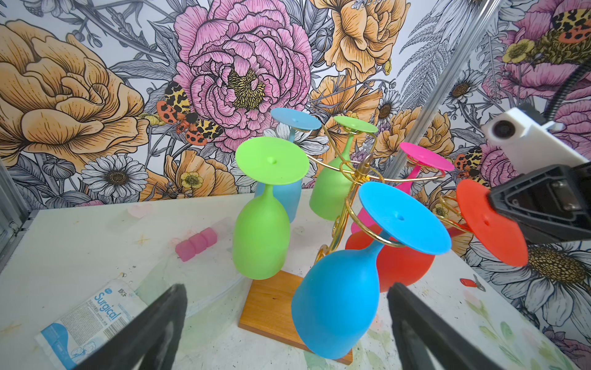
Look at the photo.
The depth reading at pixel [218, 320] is 386 mm.
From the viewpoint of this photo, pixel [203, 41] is 435 mm away.
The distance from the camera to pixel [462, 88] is 741 mm.
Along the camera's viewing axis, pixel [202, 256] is 476 mm out.
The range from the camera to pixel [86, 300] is 356 mm.
